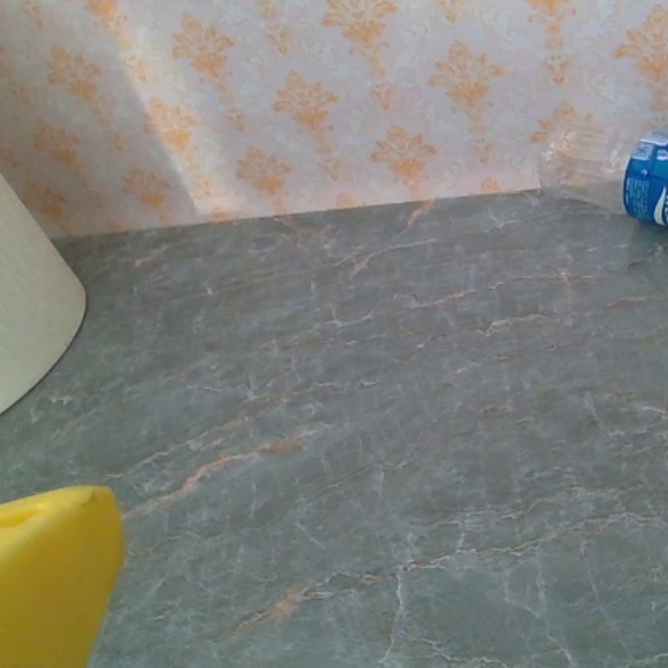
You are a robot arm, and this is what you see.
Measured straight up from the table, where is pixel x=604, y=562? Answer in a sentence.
It's 0.0 in up.

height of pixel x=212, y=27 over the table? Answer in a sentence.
Its height is 6.8 in.

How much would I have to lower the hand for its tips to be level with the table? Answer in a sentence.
The drop is 8.6 in.

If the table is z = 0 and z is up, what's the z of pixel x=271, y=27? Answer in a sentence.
Its height is 6.4 in.

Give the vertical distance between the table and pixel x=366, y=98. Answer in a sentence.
Its height is 3.6 in.

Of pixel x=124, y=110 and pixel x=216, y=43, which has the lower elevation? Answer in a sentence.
It's pixel x=124, y=110.

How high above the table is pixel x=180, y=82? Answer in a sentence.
It's 5.3 in up.

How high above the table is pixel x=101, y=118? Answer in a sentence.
It's 4.5 in up.

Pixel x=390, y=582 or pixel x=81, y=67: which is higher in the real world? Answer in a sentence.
It's pixel x=81, y=67.

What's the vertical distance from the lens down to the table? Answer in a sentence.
It's 12.0 in up.

